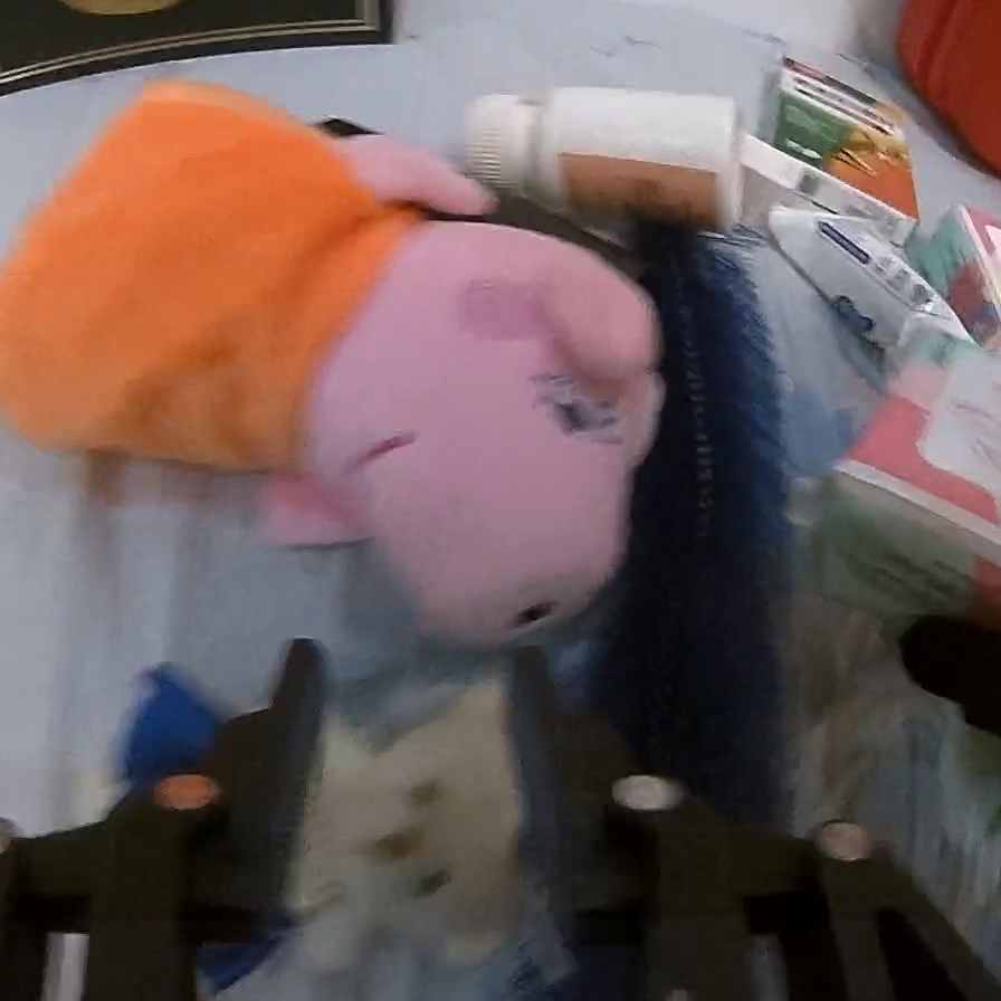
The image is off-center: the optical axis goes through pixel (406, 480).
1. Tell me the coordinates of the pink pig plush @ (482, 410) in the camera's frame of reference, where the axes are x right, y down, z forward, in centimetres.
(1.5, -1.6, 13.9)
2. Provide the 3D position vector of the small white plush bear in the camera's frame, axes x right, y down, z forward, in centimetres.
(0.0, 8.5, 15.2)
